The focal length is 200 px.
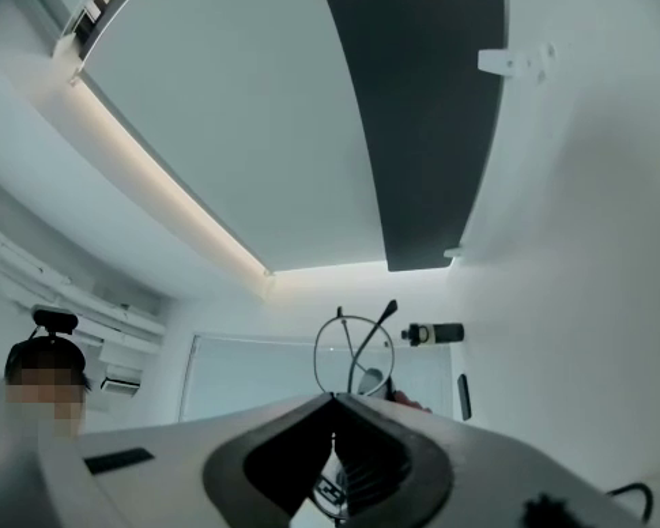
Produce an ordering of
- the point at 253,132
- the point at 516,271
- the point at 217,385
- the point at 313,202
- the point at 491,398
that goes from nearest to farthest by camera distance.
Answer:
1. the point at 516,271
2. the point at 491,398
3. the point at 253,132
4. the point at 313,202
5. the point at 217,385

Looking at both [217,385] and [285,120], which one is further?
[217,385]

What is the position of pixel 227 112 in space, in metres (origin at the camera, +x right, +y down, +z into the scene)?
(-0.258, -0.391, 0.442)

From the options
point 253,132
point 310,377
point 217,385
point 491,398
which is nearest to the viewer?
point 491,398

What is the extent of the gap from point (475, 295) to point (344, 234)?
533 millimetres

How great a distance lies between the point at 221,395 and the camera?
1024 millimetres

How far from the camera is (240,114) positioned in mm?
451

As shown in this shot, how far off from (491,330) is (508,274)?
0.530 feet

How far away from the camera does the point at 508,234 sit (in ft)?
1.072

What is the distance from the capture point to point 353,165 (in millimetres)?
569

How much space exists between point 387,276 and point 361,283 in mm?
136

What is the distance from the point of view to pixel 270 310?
1153 millimetres

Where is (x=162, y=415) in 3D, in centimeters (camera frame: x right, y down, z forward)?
(-132.0, 112.4, 107.6)

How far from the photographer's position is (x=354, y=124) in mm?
467

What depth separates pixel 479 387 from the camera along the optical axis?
1.447 feet

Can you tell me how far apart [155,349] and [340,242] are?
1.734 metres

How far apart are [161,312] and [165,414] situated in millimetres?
881

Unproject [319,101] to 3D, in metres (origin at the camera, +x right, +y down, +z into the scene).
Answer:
(-0.027, -0.382, 0.424)

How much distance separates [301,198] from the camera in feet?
2.265

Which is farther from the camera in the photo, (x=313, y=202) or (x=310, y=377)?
(x=310, y=377)

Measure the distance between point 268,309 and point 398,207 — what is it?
3.086 ft

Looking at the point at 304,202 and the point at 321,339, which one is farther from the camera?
the point at 321,339

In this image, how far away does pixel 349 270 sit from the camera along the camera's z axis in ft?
3.592
